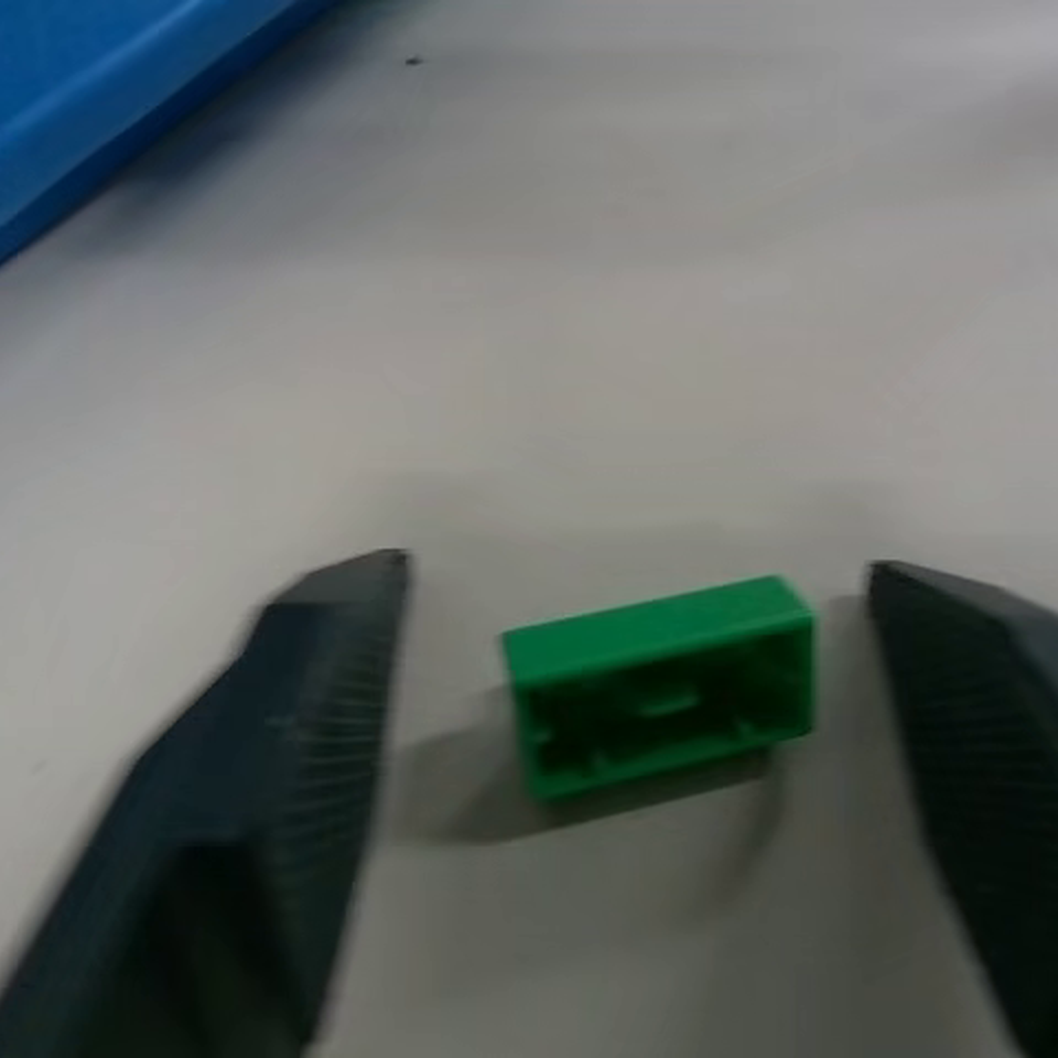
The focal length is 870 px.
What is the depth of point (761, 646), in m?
0.09
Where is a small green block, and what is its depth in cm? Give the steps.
Location: (693, 677)
Opposite edges: (516, 718), (813, 655)
Size in the image = sqrt((813 - 516)^2 + (718 - 655)^2) = 304 px
Real size ≈ 3.1 cm
Depth = focal length * real size / size in the image = 870 * 3.1 / 304 = 8.9 cm
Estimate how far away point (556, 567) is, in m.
0.11
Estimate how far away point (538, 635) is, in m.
0.09
